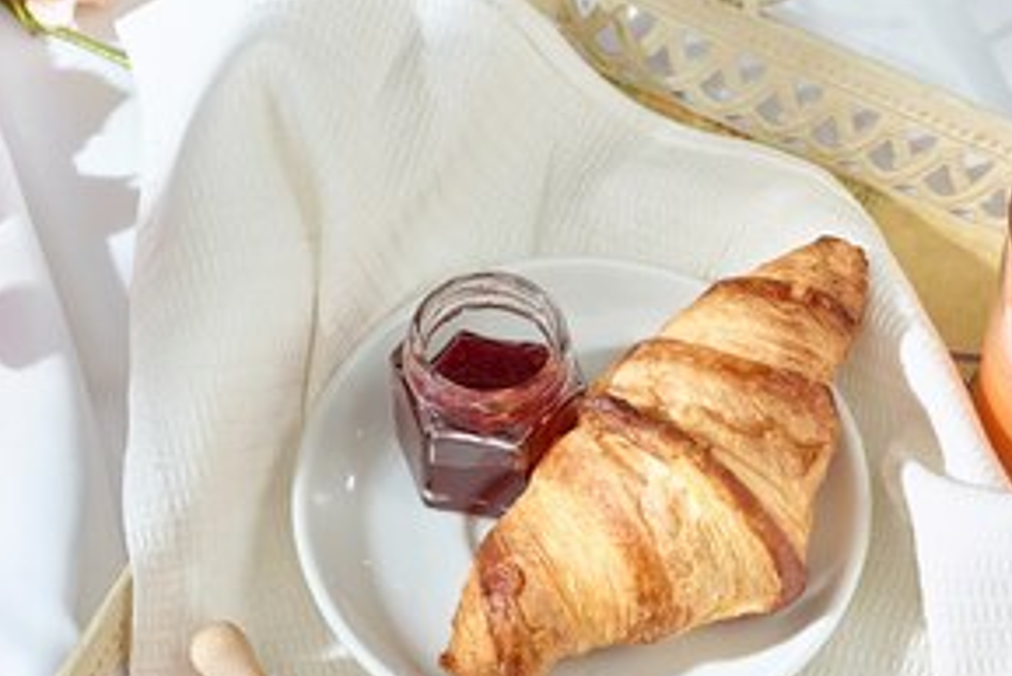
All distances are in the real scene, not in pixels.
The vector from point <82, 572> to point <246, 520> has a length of 2.2 in.
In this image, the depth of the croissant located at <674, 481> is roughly 31.9 in.
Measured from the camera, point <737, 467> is 32.0 in away.
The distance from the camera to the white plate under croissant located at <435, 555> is 33.6 in.
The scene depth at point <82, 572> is 34.7 in.
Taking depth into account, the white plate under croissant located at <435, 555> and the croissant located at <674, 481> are 2.8 in apart.
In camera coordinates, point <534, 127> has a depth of 35.0 in.
